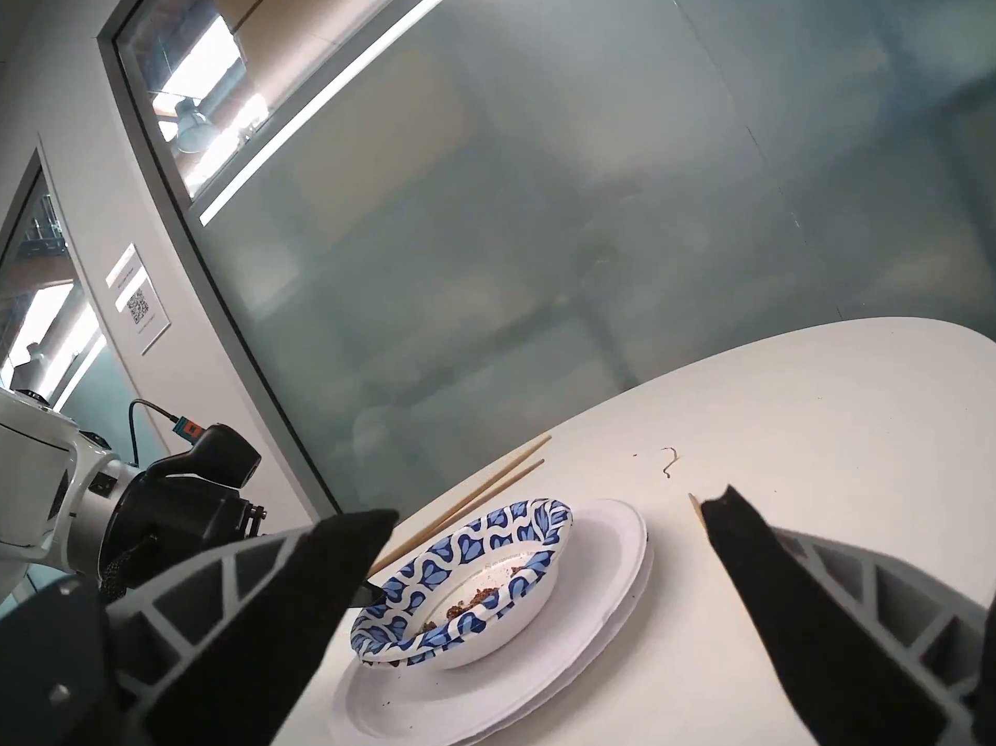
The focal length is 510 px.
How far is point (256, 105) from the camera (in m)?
1.220
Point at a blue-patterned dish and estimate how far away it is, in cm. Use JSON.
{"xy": [508, 550], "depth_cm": 43.3}
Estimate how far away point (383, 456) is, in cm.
134.1
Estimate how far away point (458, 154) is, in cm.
106.4
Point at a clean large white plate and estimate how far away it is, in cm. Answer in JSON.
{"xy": [397, 715], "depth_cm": 31.2}
